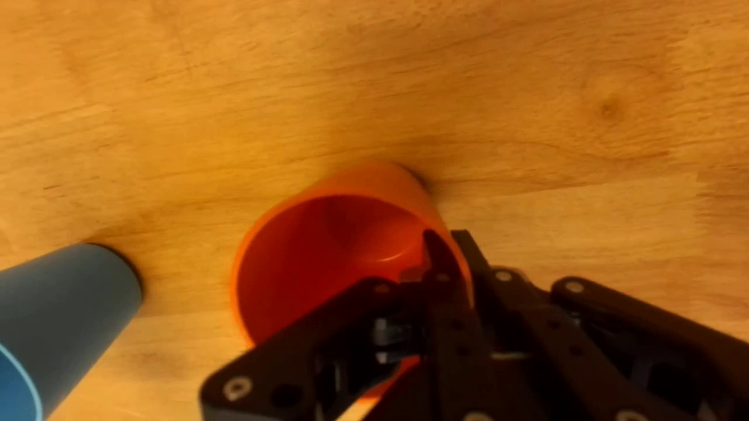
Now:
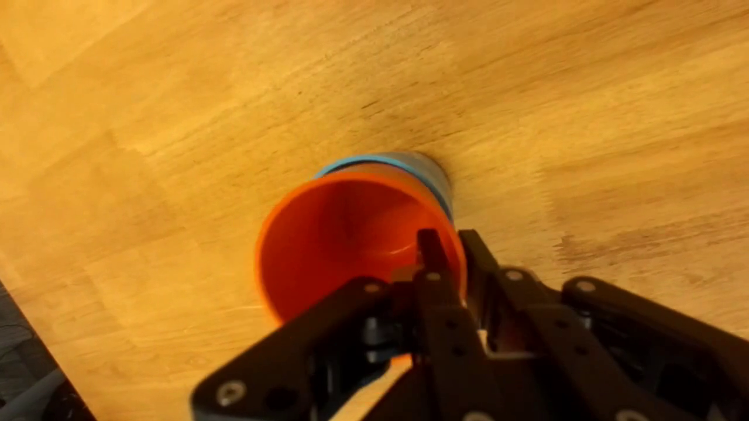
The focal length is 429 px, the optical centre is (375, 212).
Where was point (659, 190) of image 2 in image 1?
hidden
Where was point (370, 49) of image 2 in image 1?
[45, 132]
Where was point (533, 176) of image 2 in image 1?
[212, 286]
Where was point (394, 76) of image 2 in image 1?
[72, 165]
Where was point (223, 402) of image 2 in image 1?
on the gripper
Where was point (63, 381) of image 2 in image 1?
out of view
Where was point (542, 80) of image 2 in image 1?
[212, 203]
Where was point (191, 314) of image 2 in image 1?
out of view
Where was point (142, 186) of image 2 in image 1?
out of view
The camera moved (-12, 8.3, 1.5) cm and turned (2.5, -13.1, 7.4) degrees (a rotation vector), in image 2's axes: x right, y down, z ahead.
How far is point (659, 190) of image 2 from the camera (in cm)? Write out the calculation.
Match in image 1: hidden, so can't triangulate
Depth ≈ 22.8 cm
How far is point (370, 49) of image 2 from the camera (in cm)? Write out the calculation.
Match in image 1: (45, 132)
Lens distortion: small
Without the rotation = (45, 132) rotated by (-2.5, 13.1, -7.4) degrees = (176, 192)
Parallax in x = 176 - 370 = -194 px
Pixels from centre = 176 - 375 = -199 px
Depth = (focal length × move right - pixels from centre × move ahead) / parallax = (429 × (-12) - (-199) × 1.5) / (-194) = (-5148 - (-298.5)) / (-194) = -4849.5 / (-194) = 25.0 cm
